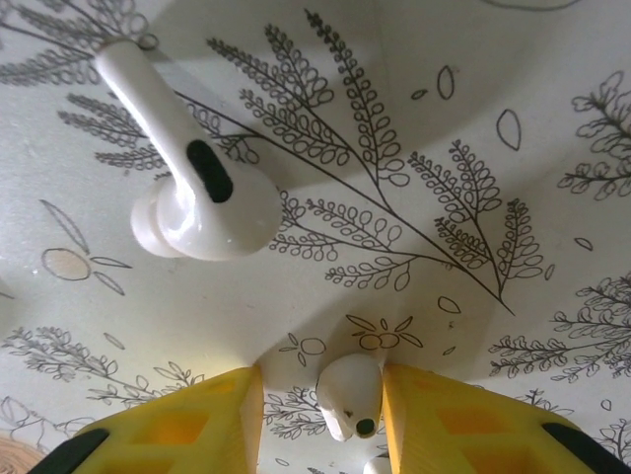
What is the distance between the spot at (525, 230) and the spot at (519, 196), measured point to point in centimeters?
0.8 cm
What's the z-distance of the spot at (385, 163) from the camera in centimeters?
6.2 cm
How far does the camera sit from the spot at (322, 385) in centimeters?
8.9 cm
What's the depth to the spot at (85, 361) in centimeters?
8.8 cm
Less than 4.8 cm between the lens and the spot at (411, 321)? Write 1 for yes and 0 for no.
0
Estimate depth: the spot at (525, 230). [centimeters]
7.0 cm
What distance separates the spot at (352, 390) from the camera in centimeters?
8.3 cm
